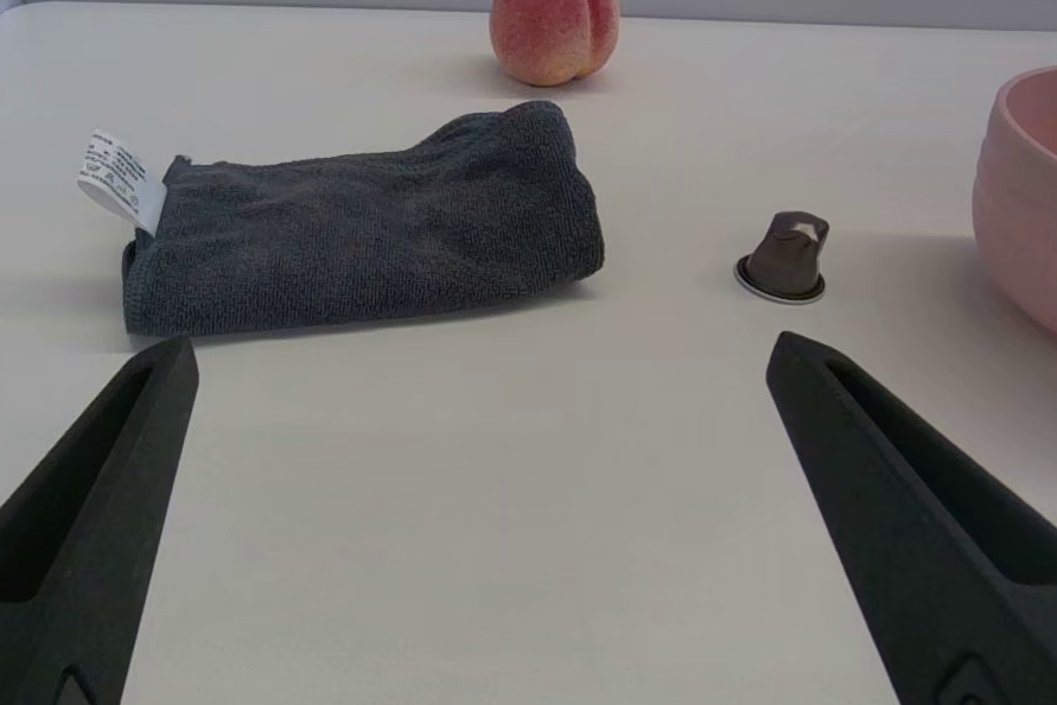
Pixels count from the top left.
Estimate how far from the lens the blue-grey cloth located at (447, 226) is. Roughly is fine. 30 centimetres or so.
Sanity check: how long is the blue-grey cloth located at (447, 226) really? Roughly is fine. Estimated 18 centimetres.
